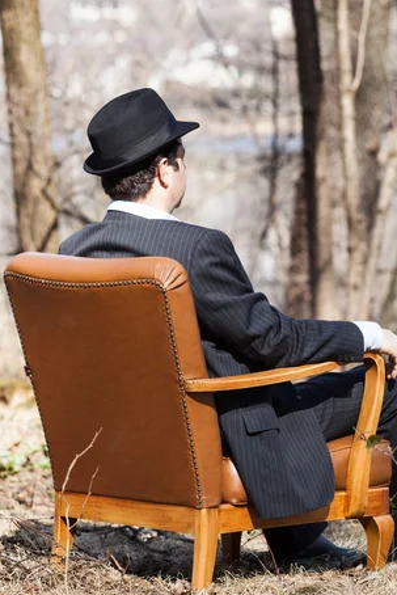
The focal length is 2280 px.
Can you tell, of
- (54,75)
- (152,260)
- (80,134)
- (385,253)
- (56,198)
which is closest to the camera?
(152,260)

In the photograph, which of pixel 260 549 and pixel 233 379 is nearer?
pixel 233 379

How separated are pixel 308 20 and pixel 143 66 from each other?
1398 centimetres

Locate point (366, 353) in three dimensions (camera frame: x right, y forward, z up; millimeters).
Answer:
(533, 7237, -177)

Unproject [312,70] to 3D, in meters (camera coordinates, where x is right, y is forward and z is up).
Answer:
(0.81, 16.20, 1.62)

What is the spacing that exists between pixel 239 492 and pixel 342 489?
0.51 metres

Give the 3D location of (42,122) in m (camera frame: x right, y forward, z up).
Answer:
(-1.07, 15.59, 1.20)

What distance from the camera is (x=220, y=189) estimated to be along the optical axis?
91.6 feet

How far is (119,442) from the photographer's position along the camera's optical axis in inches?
273

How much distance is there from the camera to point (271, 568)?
7.89 metres

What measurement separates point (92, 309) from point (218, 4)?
943 inches

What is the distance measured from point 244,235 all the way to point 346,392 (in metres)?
31.7

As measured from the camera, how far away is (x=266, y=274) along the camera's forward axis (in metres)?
42.0

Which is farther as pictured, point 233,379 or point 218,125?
point 218,125

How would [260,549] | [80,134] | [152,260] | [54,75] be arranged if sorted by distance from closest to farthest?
1. [152,260]
2. [260,549]
3. [80,134]
4. [54,75]

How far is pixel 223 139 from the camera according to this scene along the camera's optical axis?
31.1 meters

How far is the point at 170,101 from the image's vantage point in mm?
30612

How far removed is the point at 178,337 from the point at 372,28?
1192 centimetres

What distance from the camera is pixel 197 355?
653 centimetres

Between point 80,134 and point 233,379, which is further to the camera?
point 80,134

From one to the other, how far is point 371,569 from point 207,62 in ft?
75.5

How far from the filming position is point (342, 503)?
7225 millimetres

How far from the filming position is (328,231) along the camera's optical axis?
16.9m
